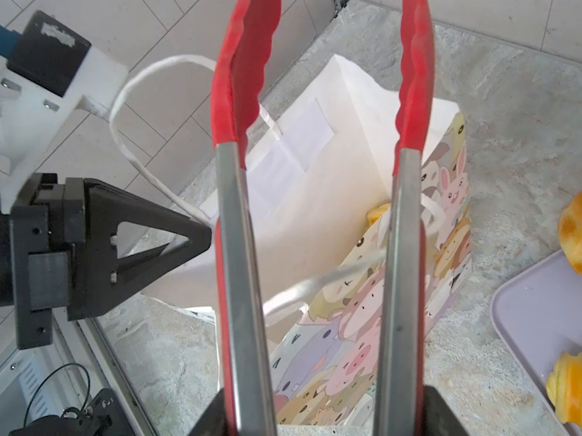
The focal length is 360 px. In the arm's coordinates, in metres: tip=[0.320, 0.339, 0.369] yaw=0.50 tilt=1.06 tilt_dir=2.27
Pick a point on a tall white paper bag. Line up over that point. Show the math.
Tall white paper bag: at (318, 187)
Going straight down, the gripper lands at: (433, 435)
Error right in the image ≈ -0.055 m
Error up in the image ≈ 0.171 m
Image right, in the arm's axes = (cos(yaw), sin(yaw)) = (cos(0.50), sin(0.50)) = (0.878, 0.479)
Image up, in the arm's axes = (-sin(yaw), cos(yaw)) = (-0.479, 0.878)
Move = error right * image right + error up * image up = -0.055 * (0.878, 0.479) + 0.171 * (-0.479, 0.878) = (-0.130, 0.124) m
Goal = tip + move = (0.320, 0.339) + (-0.130, 0.124) = (0.190, 0.463) m
Length of the move = sqrt((-0.130)^2 + 0.124^2) = 0.180 m
Lined up to begin with (within 0.02 m)? 0.180 >= 0.02, so no
